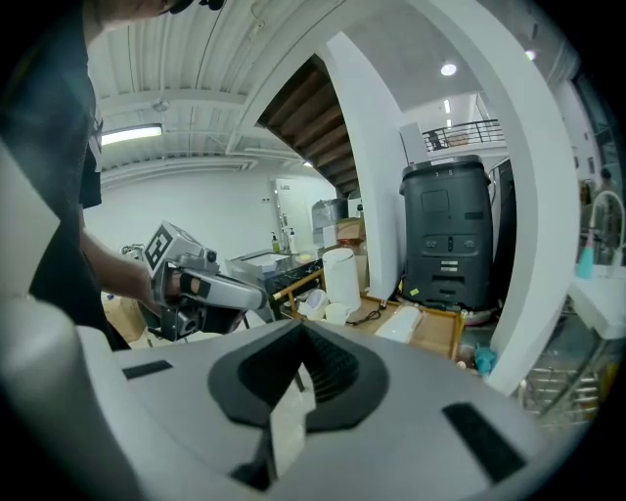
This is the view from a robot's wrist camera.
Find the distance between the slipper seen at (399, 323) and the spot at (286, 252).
About 0.98m

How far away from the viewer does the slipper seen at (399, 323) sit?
About 0.43m

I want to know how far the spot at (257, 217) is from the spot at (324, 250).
About 2.26m

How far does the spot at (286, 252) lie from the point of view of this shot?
About 1.24m

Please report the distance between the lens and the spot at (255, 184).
About 3.16m

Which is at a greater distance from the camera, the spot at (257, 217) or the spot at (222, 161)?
The spot at (257, 217)

